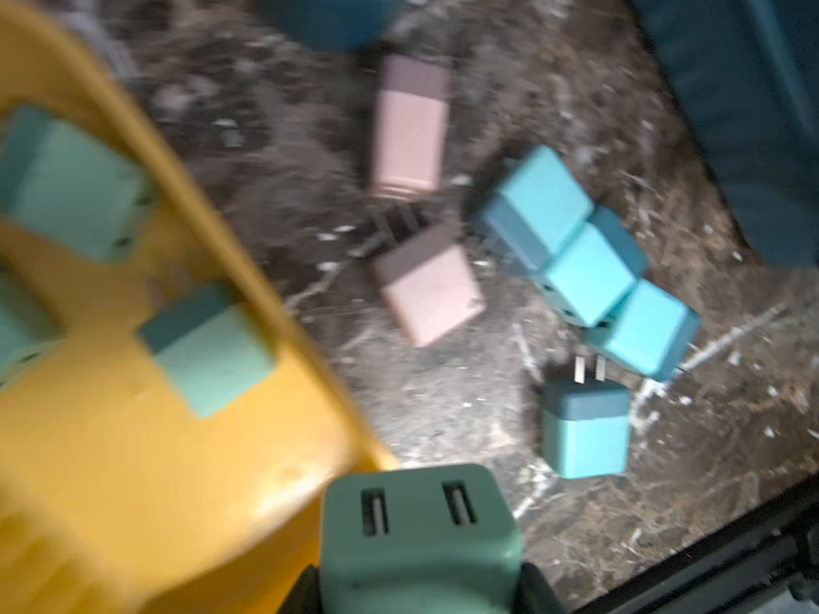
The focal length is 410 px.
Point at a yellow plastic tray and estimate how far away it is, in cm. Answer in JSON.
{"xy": [74, 537], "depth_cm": 19.7}
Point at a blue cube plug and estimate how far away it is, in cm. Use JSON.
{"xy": [643, 335], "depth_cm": 21.7}
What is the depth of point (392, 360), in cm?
21.7
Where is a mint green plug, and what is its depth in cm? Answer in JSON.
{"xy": [422, 540], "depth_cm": 7.8}
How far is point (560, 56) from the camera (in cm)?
21.4
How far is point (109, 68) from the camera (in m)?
0.17
